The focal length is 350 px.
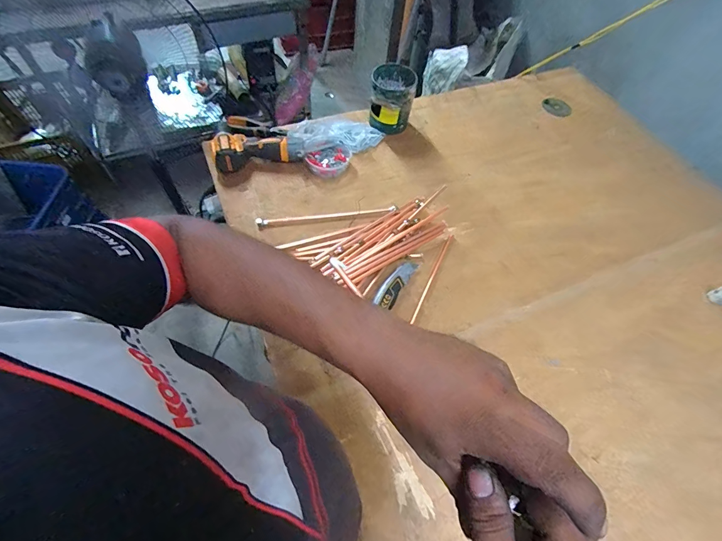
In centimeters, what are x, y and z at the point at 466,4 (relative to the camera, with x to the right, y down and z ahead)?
(38.3, -96.8, 128.6)

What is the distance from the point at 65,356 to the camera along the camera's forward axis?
0.180 metres

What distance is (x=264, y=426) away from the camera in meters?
0.275

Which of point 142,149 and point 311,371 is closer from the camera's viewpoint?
point 311,371

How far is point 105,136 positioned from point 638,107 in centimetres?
206.5

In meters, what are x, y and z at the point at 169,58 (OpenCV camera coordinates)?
(-1.049, -1.159, 1.932)

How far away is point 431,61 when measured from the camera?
1.376m

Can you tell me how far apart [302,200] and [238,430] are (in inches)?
24.66

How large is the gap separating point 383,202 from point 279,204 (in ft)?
0.772

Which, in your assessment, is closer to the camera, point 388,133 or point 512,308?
point 512,308

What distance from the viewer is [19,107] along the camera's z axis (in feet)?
5.528

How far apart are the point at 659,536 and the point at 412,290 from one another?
523mm

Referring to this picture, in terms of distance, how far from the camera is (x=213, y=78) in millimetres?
1885

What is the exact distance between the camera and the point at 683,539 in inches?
20.64

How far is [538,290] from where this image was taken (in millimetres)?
717

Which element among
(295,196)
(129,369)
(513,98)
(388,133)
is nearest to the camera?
(129,369)

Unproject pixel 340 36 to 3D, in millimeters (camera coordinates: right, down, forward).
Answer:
(-135, -1548, 2338)

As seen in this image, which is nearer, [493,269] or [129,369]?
[129,369]

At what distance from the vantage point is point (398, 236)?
73.9cm

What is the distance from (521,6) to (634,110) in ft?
1.778

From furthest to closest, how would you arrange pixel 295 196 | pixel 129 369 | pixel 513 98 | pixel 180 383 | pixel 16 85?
1. pixel 16 85
2. pixel 513 98
3. pixel 295 196
4. pixel 180 383
5. pixel 129 369

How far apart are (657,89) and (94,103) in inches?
88.86

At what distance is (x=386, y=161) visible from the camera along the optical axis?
89.5 centimetres
